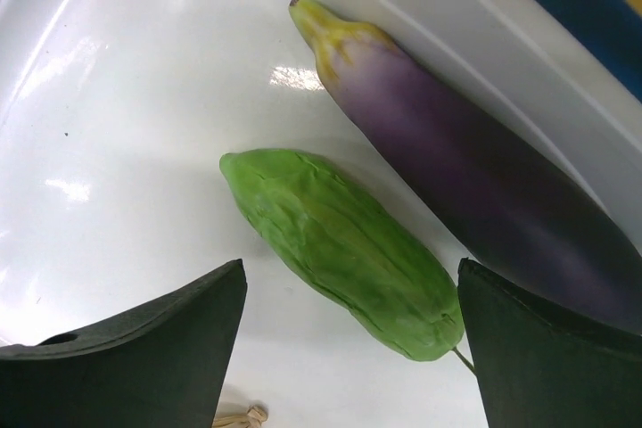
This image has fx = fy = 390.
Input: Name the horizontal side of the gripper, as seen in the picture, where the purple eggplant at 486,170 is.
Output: Right
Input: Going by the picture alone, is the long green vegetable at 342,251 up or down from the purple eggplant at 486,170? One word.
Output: Down
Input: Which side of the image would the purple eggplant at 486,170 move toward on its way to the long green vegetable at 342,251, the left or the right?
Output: Left
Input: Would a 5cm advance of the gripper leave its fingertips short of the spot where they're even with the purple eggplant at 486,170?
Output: No
